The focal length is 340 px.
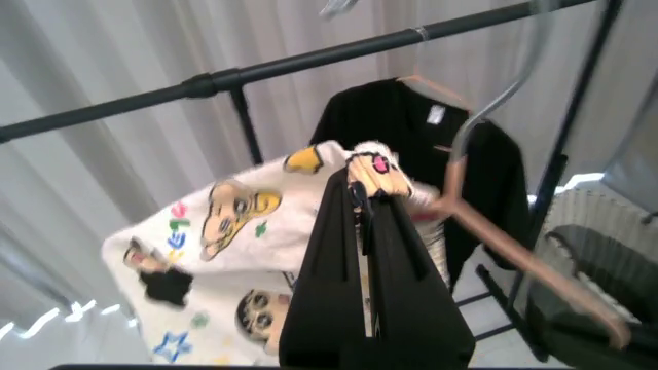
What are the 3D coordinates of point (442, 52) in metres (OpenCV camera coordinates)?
(0.385, -0.439, 1.089)

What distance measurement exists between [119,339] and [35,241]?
1.743 feet

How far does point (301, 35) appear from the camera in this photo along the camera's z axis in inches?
38.03

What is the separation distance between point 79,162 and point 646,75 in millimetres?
2144

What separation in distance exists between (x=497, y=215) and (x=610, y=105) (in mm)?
1236

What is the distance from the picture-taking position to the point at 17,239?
3.887 feet

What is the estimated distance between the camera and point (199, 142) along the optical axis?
110.3cm

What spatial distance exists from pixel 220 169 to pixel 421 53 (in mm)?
789

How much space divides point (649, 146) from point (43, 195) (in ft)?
7.91

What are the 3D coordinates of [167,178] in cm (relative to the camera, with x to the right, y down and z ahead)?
(-55.9, -2.7, 116.7)

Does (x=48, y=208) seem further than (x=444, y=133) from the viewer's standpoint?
Yes

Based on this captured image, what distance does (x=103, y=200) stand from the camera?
45.03 inches

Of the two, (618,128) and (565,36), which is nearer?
(565,36)

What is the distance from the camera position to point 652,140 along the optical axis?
144.6 cm

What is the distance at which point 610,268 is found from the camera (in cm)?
115.0

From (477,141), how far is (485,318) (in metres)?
0.97

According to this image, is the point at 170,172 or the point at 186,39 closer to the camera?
the point at 186,39

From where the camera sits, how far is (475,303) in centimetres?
133.0

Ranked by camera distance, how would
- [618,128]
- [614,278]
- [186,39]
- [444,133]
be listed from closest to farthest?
[444,133], [186,39], [614,278], [618,128]

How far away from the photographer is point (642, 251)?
101.9cm

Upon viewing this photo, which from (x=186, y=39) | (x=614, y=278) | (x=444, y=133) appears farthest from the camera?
(x=614, y=278)

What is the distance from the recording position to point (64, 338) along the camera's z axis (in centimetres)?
143.4

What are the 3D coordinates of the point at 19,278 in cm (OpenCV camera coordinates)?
(-122.1, 36.7, 130.9)
